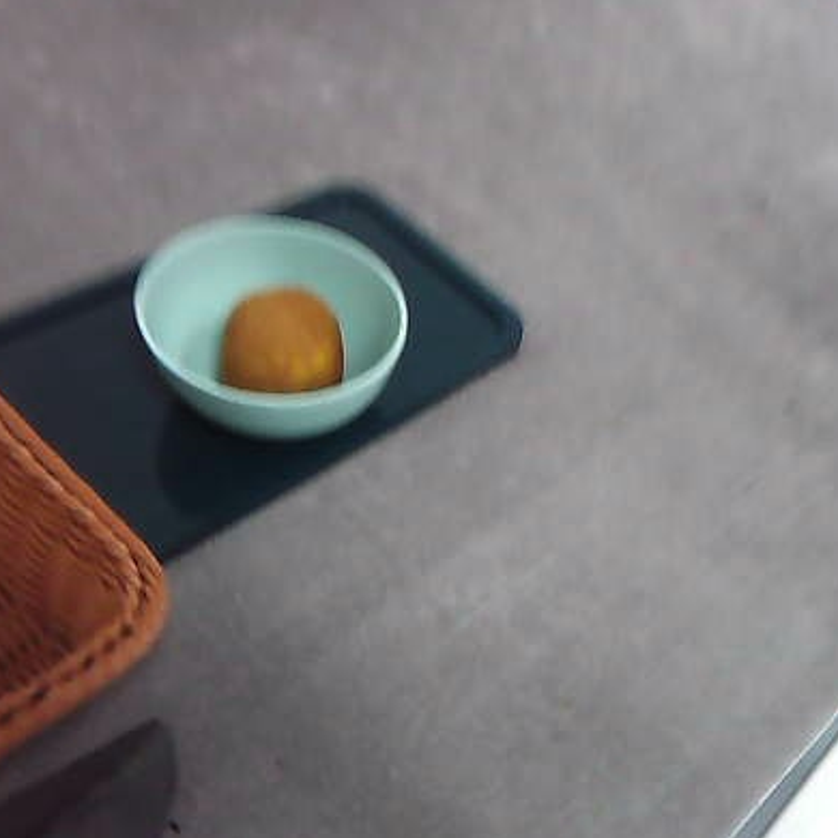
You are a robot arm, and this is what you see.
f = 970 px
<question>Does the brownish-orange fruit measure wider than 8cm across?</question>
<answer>No.</answer>
